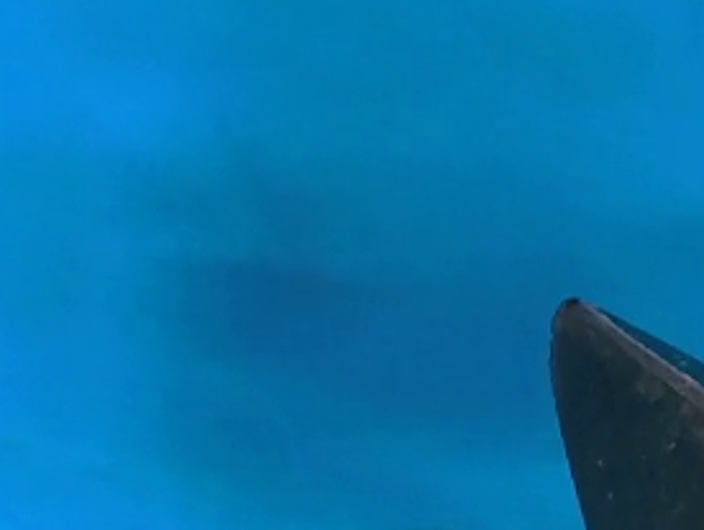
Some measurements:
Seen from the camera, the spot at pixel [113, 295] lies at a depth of 19.0 centimetres.
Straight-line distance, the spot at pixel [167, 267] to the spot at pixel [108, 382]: 2.9 centimetres.
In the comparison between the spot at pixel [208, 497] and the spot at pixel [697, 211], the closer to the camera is the spot at pixel [697, 211].
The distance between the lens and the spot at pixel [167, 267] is 18.7 centimetres.
